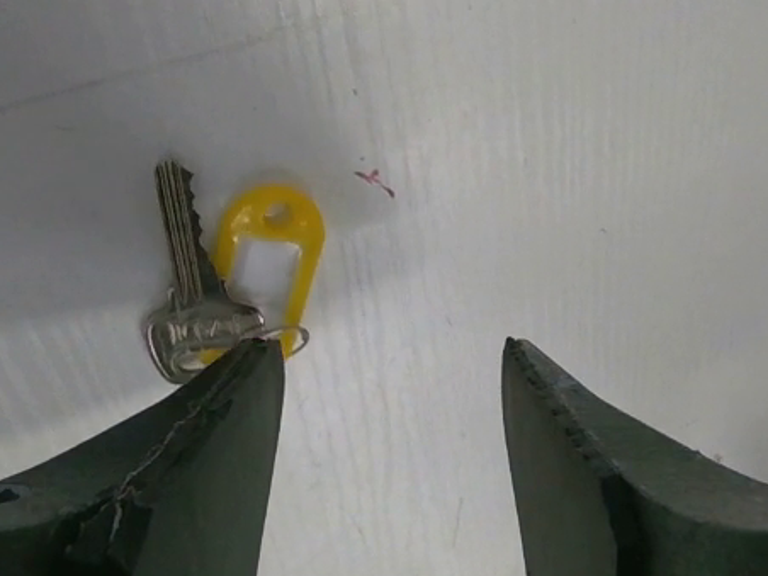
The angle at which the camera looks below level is 50 deg.
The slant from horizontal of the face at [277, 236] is 3 deg.
